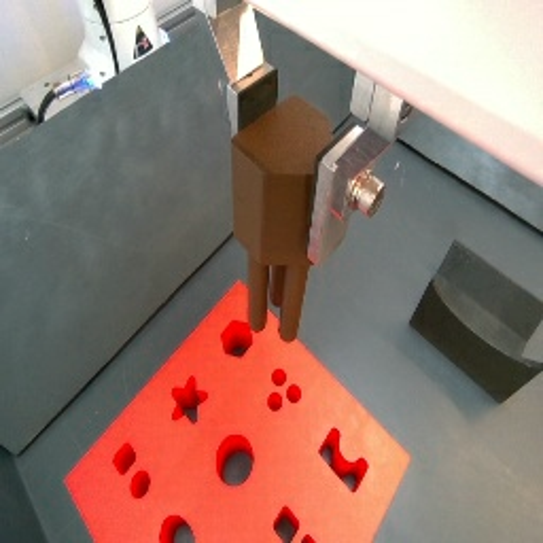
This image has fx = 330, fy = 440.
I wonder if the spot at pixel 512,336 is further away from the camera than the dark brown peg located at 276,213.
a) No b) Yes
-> b
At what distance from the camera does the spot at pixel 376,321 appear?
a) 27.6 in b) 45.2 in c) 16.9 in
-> c
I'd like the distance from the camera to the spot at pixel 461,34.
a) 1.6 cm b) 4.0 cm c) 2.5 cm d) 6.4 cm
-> d
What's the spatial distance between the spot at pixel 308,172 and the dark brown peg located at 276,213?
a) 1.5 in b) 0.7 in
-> b
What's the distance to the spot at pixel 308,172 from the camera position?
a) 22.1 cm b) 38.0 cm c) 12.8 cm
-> c
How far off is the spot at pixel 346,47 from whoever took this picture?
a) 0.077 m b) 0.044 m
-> a
